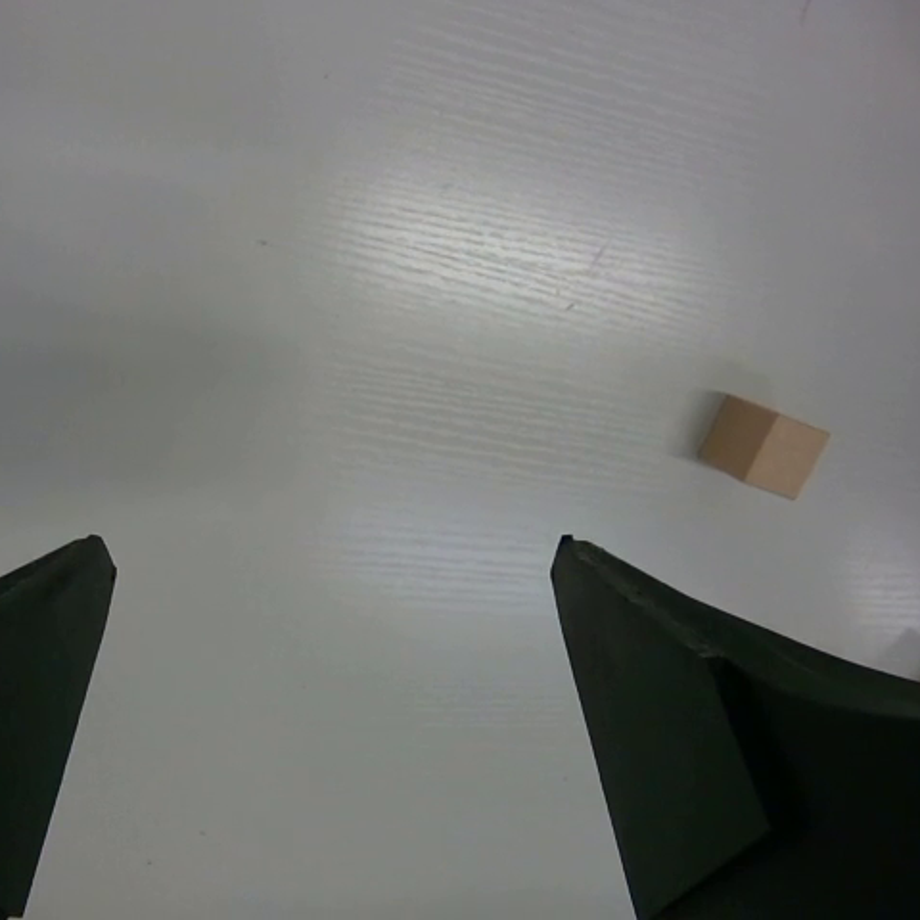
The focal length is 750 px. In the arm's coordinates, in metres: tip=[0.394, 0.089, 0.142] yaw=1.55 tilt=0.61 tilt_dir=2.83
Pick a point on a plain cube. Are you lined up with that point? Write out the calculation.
Plain cube: at (765, 449)
Spot straight below the gripper: (269, 409)
Gap right in the picture ≈ 0.188 m
Gap up in the picture ≈ -0.019 m
Picture right, in the arm's axes = (cos(yaw), sin(yaw)) = (cos(1.55), sin(1.55)) = (0.021, 1.000)
Picture up, in the arm's axes = (-sin(yaw), cos(yaw)) = (-1.000, 0.021)
Move = gap right × picture right + gap up × picture up = 0.188 × (0.021, 1.000) + (-0.019) × (-1.000, 0.021) = (0.023, 0.188) m
Target = tip + move = (0.394, 0.089) + (0.023, 0.188) = (0.417, 0.277) m
Length of the move = √(0.023² + 0.188²) = 0.189 m
Lined up (within 0.02 m)? 0.189 ≥ 0.02, so no
